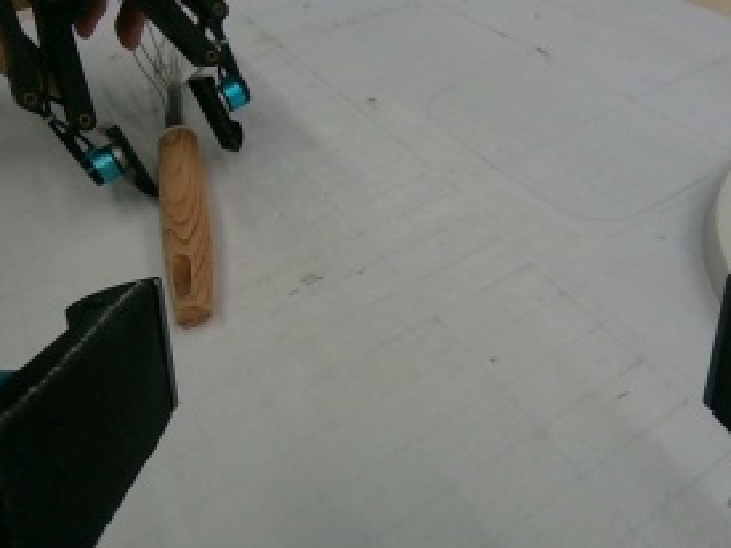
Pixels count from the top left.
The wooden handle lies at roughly 24.3cm from the camera.
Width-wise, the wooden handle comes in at 2.0cm.
